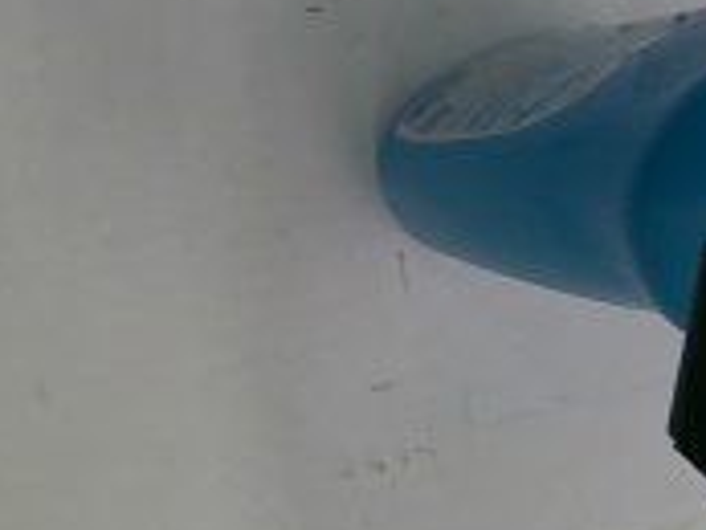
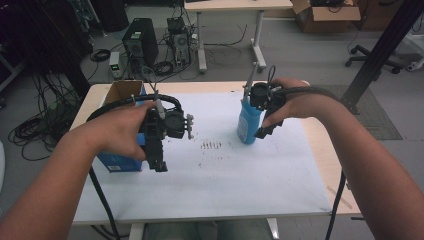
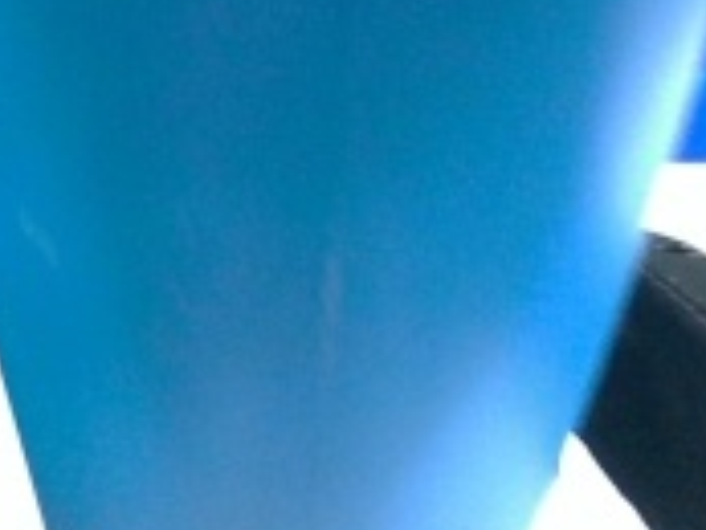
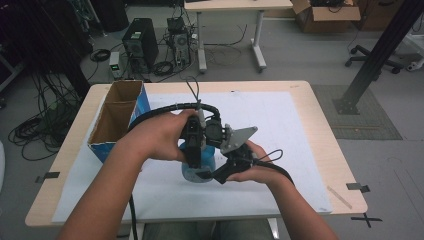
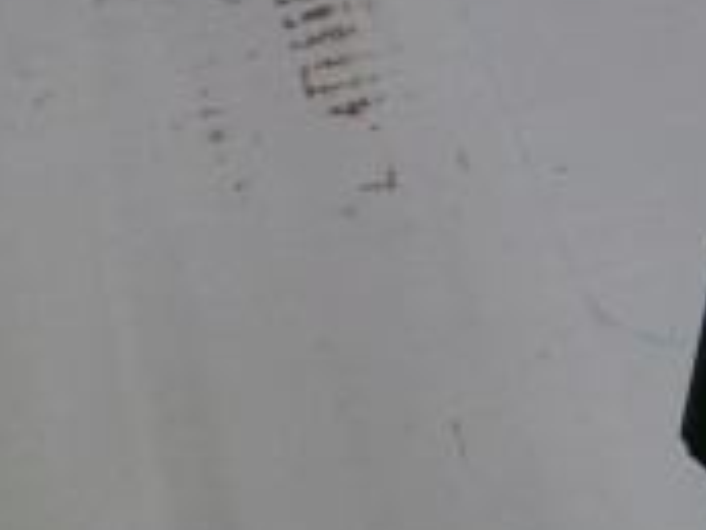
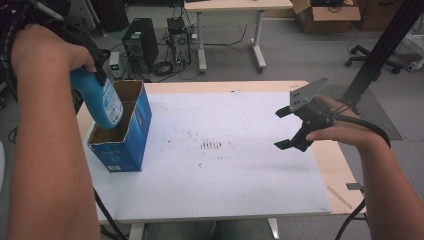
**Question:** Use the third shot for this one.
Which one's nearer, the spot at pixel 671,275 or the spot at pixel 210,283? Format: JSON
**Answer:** {"estimate": "spot at pixel 210,283"}

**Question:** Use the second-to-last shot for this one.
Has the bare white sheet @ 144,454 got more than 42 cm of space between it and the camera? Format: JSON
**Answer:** {"estimate": false}

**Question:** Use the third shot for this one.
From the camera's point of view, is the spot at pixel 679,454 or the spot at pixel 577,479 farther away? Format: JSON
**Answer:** {"estimate": "spot at pixel 577,479"}

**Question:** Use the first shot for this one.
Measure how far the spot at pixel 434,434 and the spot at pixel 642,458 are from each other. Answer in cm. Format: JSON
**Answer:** {"estimate_cm": 7.5}

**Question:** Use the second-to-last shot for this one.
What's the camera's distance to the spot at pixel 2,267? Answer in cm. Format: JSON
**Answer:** {"estimate_cm": 29.6}

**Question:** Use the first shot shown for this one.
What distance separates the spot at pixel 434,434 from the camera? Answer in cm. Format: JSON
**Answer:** {"estimate_cm": 31.3}

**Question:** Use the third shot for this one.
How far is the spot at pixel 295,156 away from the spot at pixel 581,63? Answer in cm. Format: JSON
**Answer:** {"estimate_cm": 2.1}

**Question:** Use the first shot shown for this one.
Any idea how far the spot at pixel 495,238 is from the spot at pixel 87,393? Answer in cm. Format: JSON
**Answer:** {"estimate_cm": 14.2}

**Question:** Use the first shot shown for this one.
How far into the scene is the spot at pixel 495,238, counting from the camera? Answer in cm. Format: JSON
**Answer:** {"estimate_cm": 22.4}

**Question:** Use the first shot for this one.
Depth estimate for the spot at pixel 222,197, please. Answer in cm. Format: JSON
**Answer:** {"estimate_cm": 28.3}

